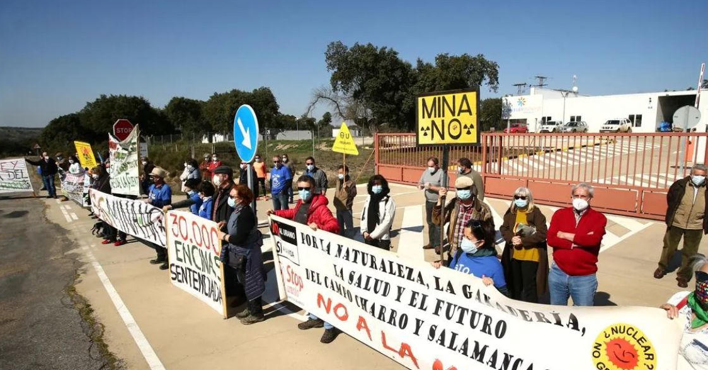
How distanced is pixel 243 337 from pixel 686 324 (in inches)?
171

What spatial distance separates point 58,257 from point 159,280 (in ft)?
11.0

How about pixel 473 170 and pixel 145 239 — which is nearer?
pixel 473 170

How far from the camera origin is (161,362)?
4.70 meters

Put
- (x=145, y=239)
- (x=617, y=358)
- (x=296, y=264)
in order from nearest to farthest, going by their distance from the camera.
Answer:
(x=617, y=358) → (x=296, y=264) → (x=145, y=239)

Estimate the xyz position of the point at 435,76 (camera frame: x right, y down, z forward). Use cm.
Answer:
(792, -1049, 4206)

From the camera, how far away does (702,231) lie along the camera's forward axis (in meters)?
6.00

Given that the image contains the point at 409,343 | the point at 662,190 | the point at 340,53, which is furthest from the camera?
the point at 340,53

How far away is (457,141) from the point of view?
5245mm

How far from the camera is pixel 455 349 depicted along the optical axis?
3452 mm

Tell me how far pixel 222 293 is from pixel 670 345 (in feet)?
15.8

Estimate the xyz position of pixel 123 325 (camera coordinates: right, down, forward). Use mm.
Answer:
(-2930, 1798, 5673)

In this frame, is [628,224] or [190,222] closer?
[190,222]

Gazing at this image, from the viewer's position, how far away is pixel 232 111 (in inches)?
2641

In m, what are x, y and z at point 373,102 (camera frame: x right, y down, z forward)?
(1.97, -8.03, 42.45)

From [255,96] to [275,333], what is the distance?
6980cm

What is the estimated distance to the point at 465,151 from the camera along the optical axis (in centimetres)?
1633

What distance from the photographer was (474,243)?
3693mm

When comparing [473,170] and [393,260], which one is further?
[473,170]

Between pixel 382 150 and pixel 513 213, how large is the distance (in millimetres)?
13922

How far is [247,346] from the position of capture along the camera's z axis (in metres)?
4.94

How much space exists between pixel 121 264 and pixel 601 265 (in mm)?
8783

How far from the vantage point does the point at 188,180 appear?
865cm
